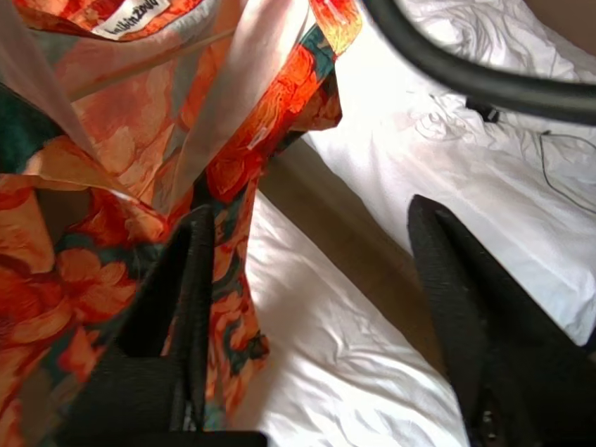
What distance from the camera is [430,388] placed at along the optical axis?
753 millimetres

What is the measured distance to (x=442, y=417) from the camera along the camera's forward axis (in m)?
0.721

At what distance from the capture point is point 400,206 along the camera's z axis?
1.327m

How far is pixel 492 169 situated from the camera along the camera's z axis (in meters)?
1.214

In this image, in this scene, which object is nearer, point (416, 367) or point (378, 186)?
point (416, 367)

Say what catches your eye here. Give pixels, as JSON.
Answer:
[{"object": "shirt", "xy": [31, 259]}]

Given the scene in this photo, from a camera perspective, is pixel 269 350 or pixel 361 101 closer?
pixel 269 350

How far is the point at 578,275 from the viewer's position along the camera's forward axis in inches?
41.51

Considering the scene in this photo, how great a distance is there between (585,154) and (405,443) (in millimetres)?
943

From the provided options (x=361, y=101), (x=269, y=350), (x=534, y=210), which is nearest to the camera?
(x=269, y=350)

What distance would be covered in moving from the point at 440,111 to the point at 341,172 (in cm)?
34.1

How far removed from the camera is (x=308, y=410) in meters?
0.680

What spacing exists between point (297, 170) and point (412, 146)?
2.366 feet

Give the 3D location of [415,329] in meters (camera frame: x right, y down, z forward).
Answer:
(0.393, 0.360, 1.546)

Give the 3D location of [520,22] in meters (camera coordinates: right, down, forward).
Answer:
(0.655, -0.596, 1.391)

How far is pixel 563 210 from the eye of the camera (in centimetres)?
114.8

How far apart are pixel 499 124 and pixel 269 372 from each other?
3.185ft

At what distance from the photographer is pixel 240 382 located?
644mm
